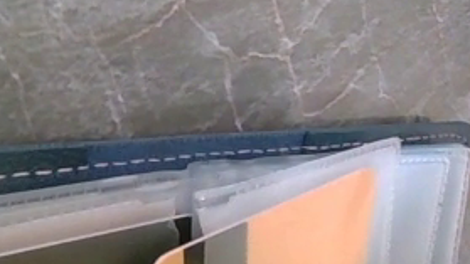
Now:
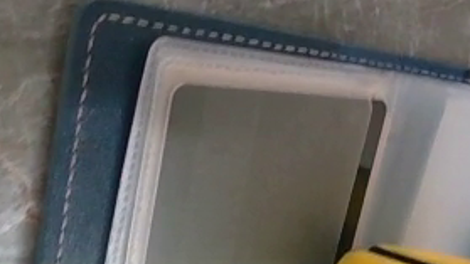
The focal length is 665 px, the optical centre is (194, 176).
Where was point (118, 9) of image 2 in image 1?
out of view
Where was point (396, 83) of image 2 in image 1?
[78, 201]
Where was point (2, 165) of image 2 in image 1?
out of view
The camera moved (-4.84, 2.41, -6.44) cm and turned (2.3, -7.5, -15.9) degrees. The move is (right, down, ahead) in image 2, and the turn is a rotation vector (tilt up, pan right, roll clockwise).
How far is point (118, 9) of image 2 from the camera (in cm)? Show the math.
Same point in image 1: out of view, so can't triangulate
Depth by eye ≈ 11.5 cm
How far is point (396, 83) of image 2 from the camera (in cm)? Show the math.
Same point in image 1: (78, 201)
Lens distortion: small
Without the rotation = (78, 201) rotated by (-2.3, 7.5, 15.9) degrees = (159, 206)
Disparity in x = 159 - 396 = -237 px
Pixels from centre = 159 - 194 = -35 px
Depth = (focal length · move right - pixels from centre · move ahead) / disparity = (665 · (-4.84) - (-35) · (-6.44)) / (-237) = (-3218.6 - 225.4) / (-237) = -3444 / (-237) = 14.5 cm
